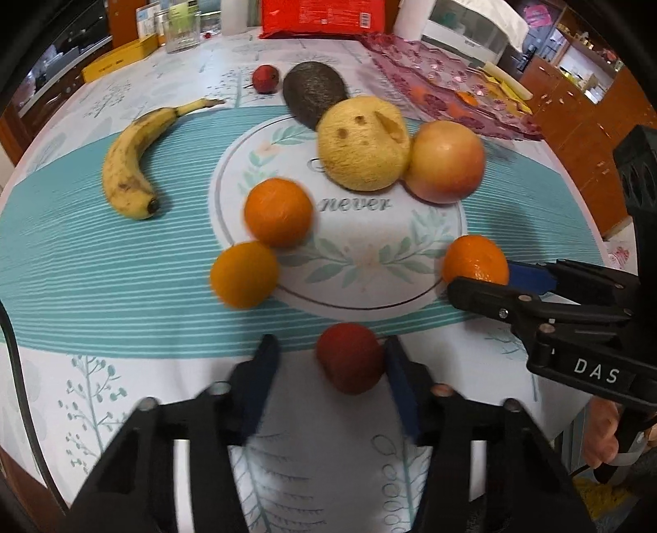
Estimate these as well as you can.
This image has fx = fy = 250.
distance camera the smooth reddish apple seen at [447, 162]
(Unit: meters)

Its depth is about 0.134 m.

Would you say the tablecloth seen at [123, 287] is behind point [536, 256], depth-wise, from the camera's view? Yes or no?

no

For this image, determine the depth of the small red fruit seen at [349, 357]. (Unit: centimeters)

Maybe 10.5 cm.

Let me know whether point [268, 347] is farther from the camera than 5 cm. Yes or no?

yes

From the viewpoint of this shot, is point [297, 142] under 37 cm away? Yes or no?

yes

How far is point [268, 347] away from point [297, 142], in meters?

~0.166 m

